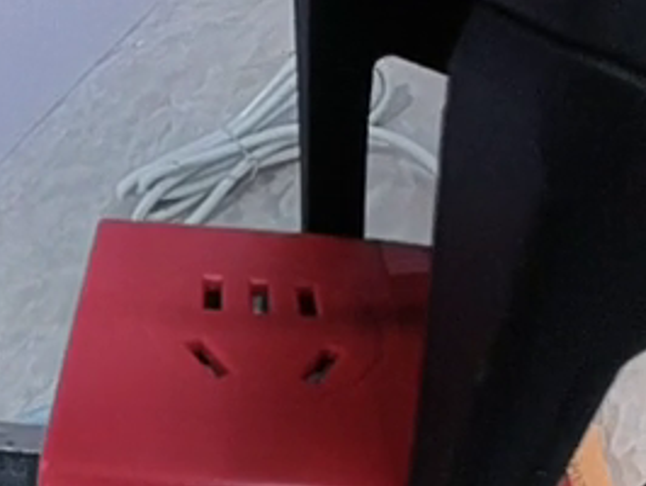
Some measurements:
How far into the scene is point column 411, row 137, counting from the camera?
0.487 metres
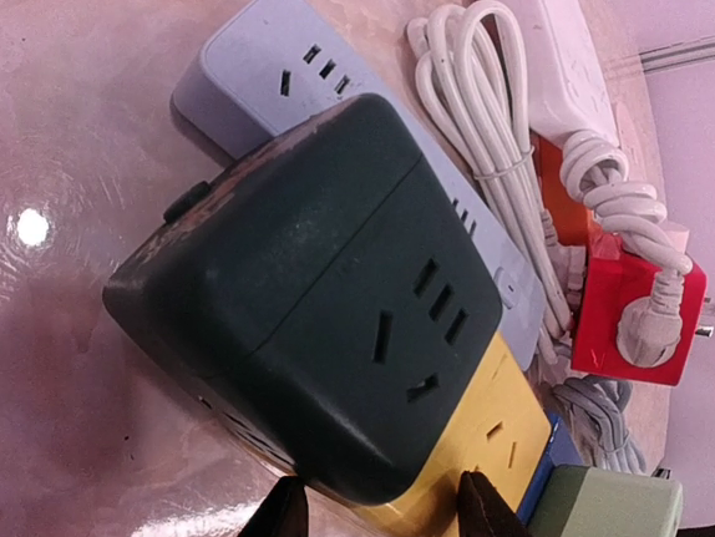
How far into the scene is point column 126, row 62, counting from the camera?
0.105 metres
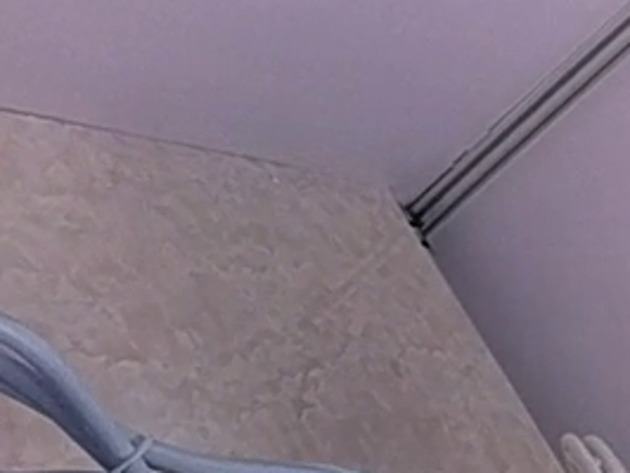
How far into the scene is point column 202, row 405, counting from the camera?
0.520 metres
